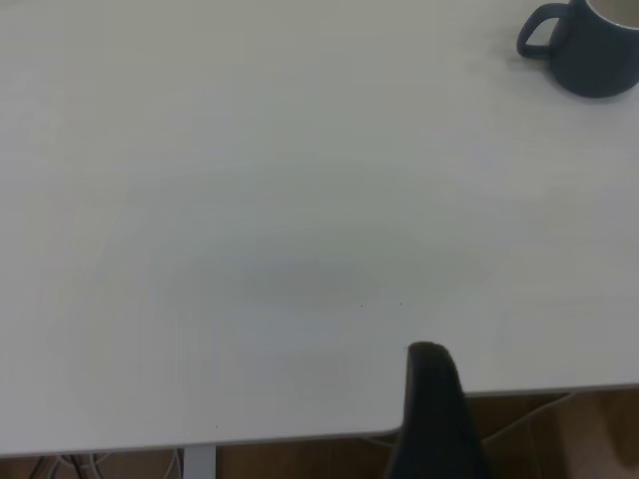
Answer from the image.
How far off is the spot at pixel <549, 454> from whoever took this picture, in inches? Answer: 52.2
How far off is the spot at pixel <106, 351> from whoever took this picture, in inches? Answer: 18.2
How far off is the spot at pixel <258, 203> from whoever took this picture, in inches? Answer: 20.4
How far off is the spot at pixel <610, 451> from whoever took this picture, in inches? Answer: 52.4
How far off is the spot at pixel <135, 131> from whoever took this picture, in inches? Answer: 21.6
How far off is the spot at pixel <26, 186> from whoever took this picture, in inches? Answer: 20.6
Depth estimate for the spot at pixel <272, 243>, please. [inches] Answer: 19.8
